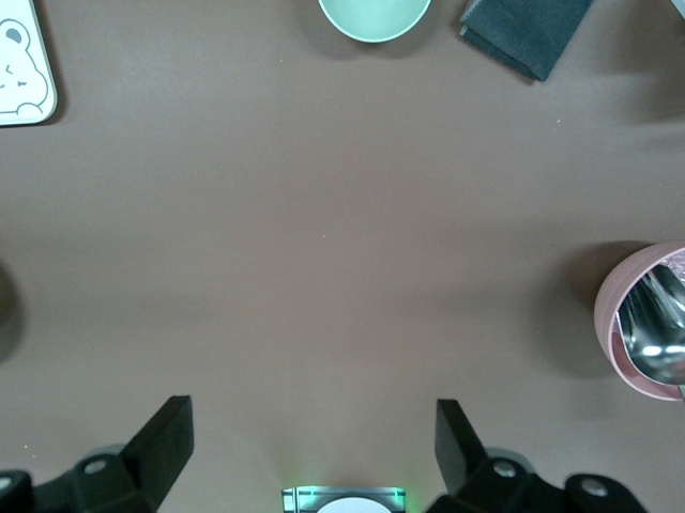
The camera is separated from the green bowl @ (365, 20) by 0.451m.
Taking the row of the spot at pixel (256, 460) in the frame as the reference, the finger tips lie above it.
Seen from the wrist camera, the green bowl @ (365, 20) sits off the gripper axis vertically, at 0.285m up.
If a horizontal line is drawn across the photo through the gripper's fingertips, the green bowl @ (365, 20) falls above it.
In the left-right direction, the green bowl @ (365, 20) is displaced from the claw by 0.036m right.
